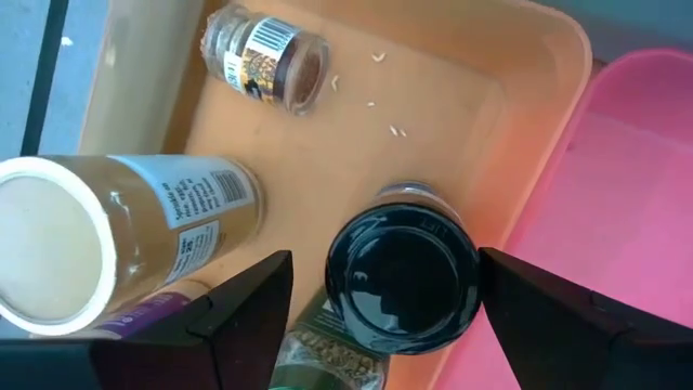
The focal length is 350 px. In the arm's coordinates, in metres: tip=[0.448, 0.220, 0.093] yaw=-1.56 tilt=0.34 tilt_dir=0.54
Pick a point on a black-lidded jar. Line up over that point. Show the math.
Black-lidded jar: pixel (403, 256)
Spot straight below the gripper: (382, 259)
Offset right in the image ≈ 0.007 m
Offset up in the image ≈ 0.006 m
Image right, in the arm's axes = (cos(yaw), sin(yaw)) = (cos(-1.56), sin(-1.56)) = (0.011, -1.000)
Image up, in the arm's axes = (-sin(yaw), cos(yaw)) = (1.000, 0.011)
Move = offset right * image right + offset up * image up = 0.007 * (0.011, -1.000) + 0.006 * (1.000, 0.011) = (0.006, -0.007) m
Goal = tip + move = (0.448, 0.220) + (0.006, -0.007) = (0.454, 0.213) m
Distance to move = sqrt(0.006^2 + (-0.007)^2) = 0.009 m
Lined up before the move (within 0.02 m)? 0.009 < 0.02, so yes
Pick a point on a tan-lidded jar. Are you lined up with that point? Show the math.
Tan-lidded jar: pixel (116, 221)
Spot straight below the gripper: (382, 259)
Offset right in the image ≈ -0.080 m
Offset up in the image ≈ 0.012 m
Image right, in the arm's axes = (cos(yaw), sin(yaw)) = (cos(-1.56), sin(-1.56)) = (0.011, -1.000)
Image up, in the arm's axes = (-sin(yaw), cos(yaw)) = (1.000, 0.011)
Move = offset right * image right + offset up * image up = -0.080 * (0.011, -1.000) + 0.012 * (1.000, 0.011) = (0.011, 0.080) m
Goal = tip + move = (0.448, 0.220) + (0.011, 0.080) = (0.459, 0.300) m
Distance to move = sqrt(0.011^2 + 0.080^2) = 0.081 m
Lined up (within 0.02 m)? 0.081 >= 0.02, so no
